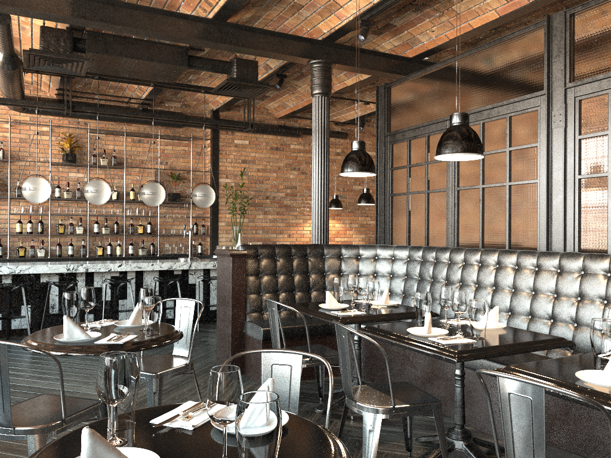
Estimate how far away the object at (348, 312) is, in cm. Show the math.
Edges: (332, 313), (364, 311)
True span ≈ 22.6 cm
Span in pixels = √((364 − 332)² + (313 − 311)²) = 32 px
Focal length ≈ 530 px
Depth = focal length × true span ÷ span in pixels = 530 × 22.6 ÷ 32 = 374.3 cm
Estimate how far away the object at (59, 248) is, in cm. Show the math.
Edges: (58, 239), (58, 257)
True span ≈ 30.0 cm
Span in pixels = 257 − 239 = 18 px
Depth = focal length × true span ÷ span in pixels = 530 × 30.0 ÷ 18 = 883.3 cm
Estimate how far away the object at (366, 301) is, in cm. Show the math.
Edges: (352, 301), (380, 301)
True span ≈ 23.0 cm
Span in pixels = 380 − 352 = 28 px
Depth = focal length × true span ÷ span in pixels = 530 × 23.0 ÷ 28 = 435.4 cm
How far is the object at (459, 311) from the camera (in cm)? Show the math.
Edges: (463, 291), (458, 335)
True span ≈ 25.5 cm
Span in pixels = √((463 − 458)² + (335 − 291)²) = 44 px
Depth = focal length × true span ÷ span in pixels = 530 × 25.5 ÷ 44 = 307.2 cm
